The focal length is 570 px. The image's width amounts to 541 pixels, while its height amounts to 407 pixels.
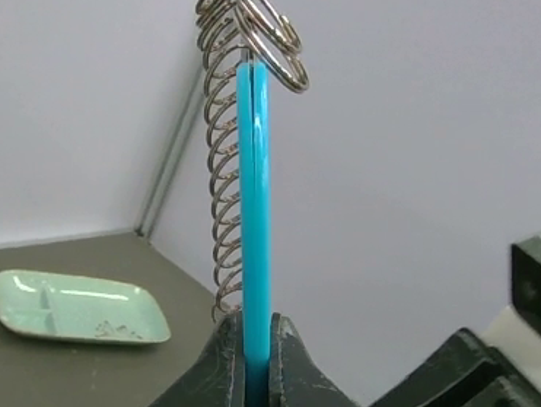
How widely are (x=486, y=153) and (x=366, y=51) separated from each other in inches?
9.08

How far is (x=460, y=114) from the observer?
792 mm

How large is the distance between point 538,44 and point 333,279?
0.428m

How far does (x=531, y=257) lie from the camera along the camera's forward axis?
22.8 cm

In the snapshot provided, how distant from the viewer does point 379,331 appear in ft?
2.818

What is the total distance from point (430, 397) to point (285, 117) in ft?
2.435

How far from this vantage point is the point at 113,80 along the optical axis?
34.43 inches

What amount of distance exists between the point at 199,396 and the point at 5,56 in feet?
2.403

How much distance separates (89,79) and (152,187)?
28.2 centimetres

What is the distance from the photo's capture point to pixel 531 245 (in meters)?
0.234

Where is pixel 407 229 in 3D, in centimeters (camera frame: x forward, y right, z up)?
(83.5, 19.9, -4.0)

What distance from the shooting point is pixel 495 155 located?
0.770 metres

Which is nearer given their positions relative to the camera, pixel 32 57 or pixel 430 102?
pixel 32 57

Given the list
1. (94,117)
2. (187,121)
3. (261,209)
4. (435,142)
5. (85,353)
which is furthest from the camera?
(187,121)

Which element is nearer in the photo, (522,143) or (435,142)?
(522,143)

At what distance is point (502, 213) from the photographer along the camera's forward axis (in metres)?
0.766

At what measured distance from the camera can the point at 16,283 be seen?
71.0 centimetres

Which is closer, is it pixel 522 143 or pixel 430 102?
pixel 522 143

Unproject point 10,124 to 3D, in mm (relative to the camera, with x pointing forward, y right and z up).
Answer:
(765, -349, 105)

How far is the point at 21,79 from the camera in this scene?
74.7 centimetres

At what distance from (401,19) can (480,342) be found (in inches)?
26.44

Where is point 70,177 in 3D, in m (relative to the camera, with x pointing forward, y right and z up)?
(0.896, -0.315, 0.040)

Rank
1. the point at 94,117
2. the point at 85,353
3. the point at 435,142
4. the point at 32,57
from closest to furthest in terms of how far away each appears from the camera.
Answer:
the point at 85,353, the point at 32,57, the point at 435,142, the point at 94,117
